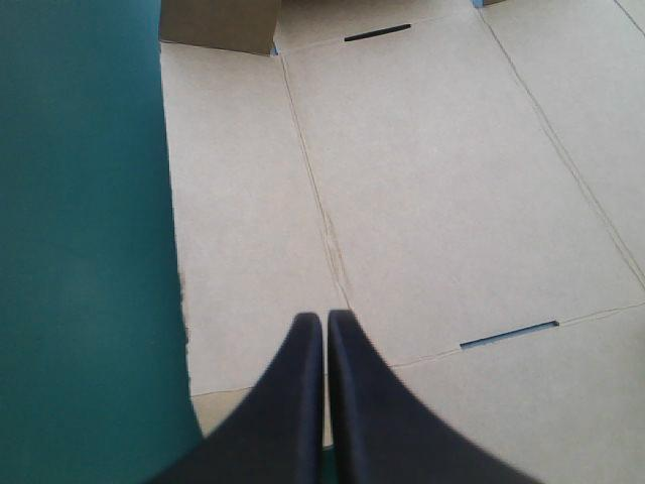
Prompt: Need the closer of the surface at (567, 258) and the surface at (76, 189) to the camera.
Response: The surface at (567, 258).

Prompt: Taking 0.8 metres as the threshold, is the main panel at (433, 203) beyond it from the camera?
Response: Nope.

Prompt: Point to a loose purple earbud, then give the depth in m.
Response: I don't see the loose purple earbud anywhere in the frame.

